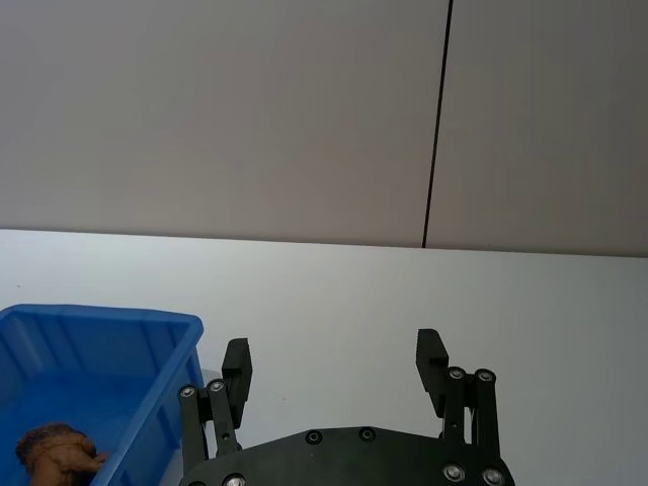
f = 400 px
**Question:** Let me know the depth of pixel (558,231). (Unit: cm) No need to be exact.
**Answer:** I'd estimate 52 cm.

**Question:** Estimate depth: pixel (422,471). (Unit: cm) No need to be exact.
**Answer:** About 10 cm from the camera.

**Question:** what is distance between pixel (118,287) and pixel (501,183)
(Unit: cm) No need to be exact.
**Answer:** Around 49 cm, point to point.

**Question:** Less than 100 cm from the camera: is that where pixel (586,142) is? Answer yes or no.
**Answer:** yes

**Question:** What's the camera depth reading for pixel (118,287) in cm? No need to be exact.
**Answer:** About 49 cm from the camera.

**Question:** Estimate how far from the lens pixel (252,261) is. (Unit: cm) No need to be exact.
**Answer:** Roughly 53 cm.

**Question:** depth from camera for pixel (501,183)
(Unit: cm) No need to be exact.
**Answer:** The depth is 50 cm.

**Question:** What distance separates pixel (105,110) from pixel (586,142) in cm? No need to be exact.
**Answer:** Around 60 cm, point to point.

